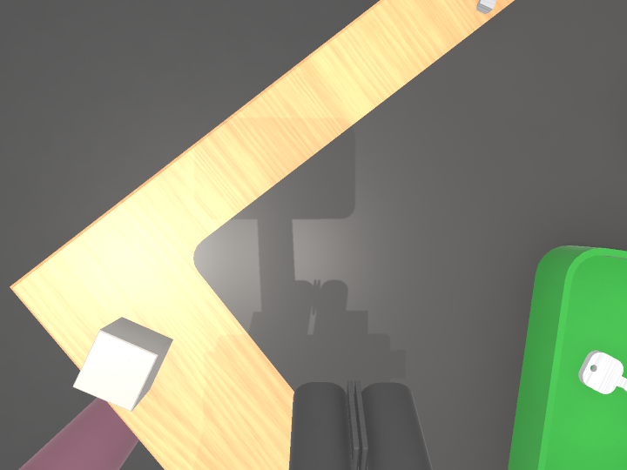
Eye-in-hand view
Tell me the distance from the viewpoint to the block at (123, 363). about 0.209 m
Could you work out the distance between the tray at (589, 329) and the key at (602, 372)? about 0.025 m
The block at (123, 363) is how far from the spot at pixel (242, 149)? about 0.123 m
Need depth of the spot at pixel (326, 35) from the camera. about 1.124 m
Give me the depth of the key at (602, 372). about 0.247 m
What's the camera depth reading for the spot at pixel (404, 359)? about 0.246 m
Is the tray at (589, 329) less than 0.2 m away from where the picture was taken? no
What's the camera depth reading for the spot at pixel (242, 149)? about 0.240 m
